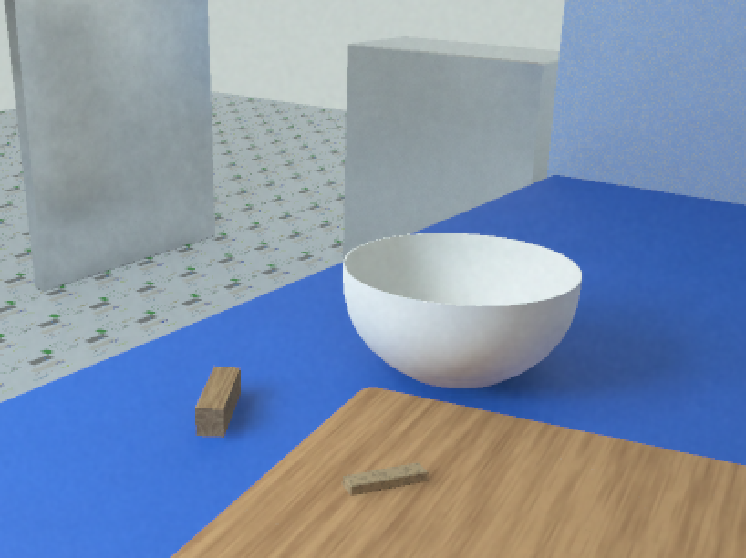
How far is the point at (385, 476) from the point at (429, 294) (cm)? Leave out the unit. 29.3
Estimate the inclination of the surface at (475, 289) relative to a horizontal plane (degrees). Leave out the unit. 63
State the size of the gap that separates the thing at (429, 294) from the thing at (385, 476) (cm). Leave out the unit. 10.7
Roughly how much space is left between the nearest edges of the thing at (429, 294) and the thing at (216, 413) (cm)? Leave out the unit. 9.8
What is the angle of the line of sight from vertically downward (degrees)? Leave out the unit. 72
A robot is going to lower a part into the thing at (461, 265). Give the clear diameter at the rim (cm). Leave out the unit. 19.0
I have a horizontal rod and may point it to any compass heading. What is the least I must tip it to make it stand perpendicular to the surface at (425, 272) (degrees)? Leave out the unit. 16
